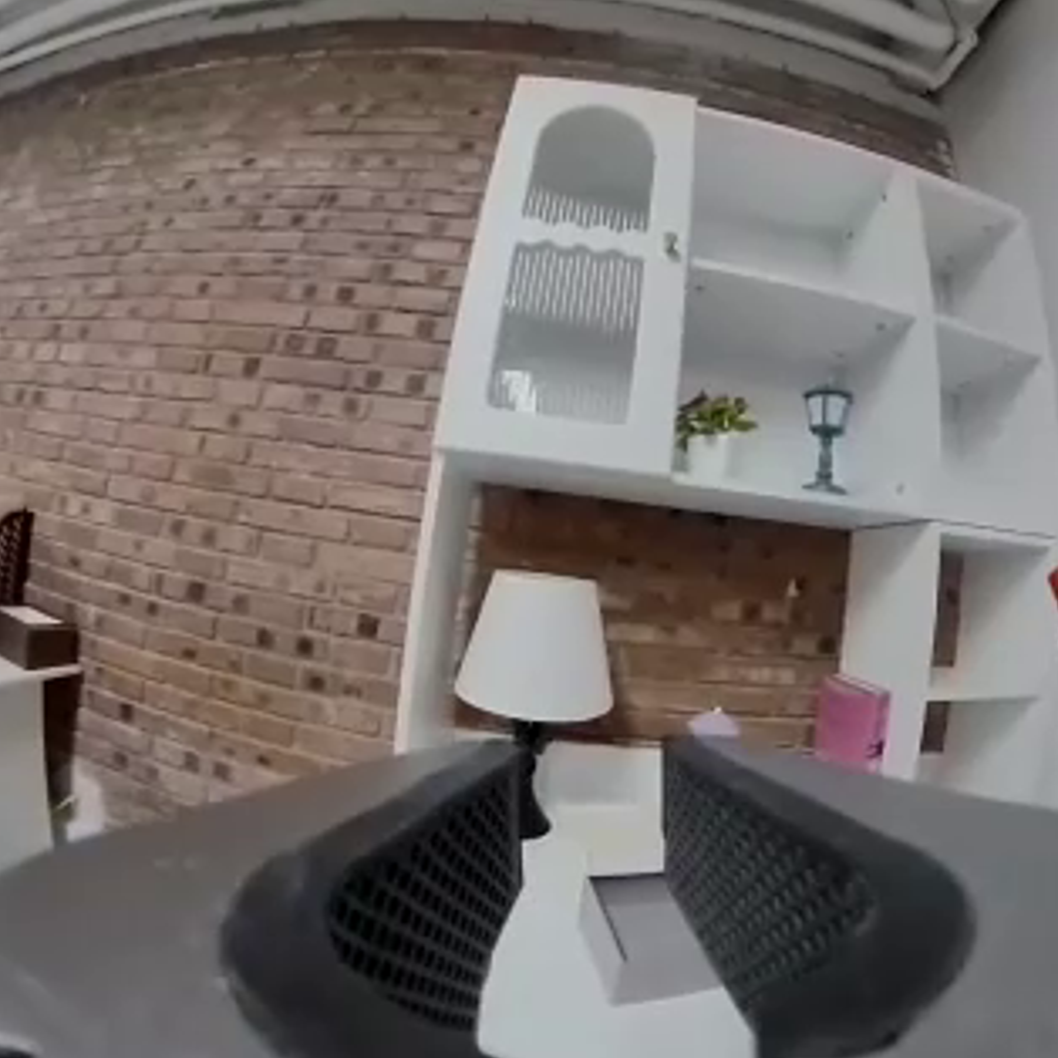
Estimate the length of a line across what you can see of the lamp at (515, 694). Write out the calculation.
Physical size ≈ 17.0 cm
Endpoints: (460, 676), (588, 719)
Size in the image = √((588 − 460)² + (719 − 676)²) = 135 px
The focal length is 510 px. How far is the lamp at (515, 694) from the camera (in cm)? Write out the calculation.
Distance from the camera = focal length × physical size / size in the image = 510 × 17.0 / 135 = 64.2 cm
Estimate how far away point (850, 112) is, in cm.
117.5
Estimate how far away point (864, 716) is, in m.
0.679
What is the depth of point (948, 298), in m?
0.980
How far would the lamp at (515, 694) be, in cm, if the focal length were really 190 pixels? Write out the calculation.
Distance from the camera = focal length × physical size / size in the image = 190 × 17.0 / 135 = 23.9 cm
